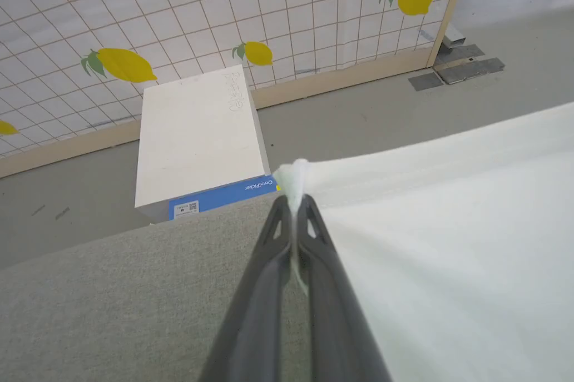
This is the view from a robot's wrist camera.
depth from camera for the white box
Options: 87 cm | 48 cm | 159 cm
48 cm
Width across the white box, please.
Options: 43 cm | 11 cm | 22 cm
22 cm
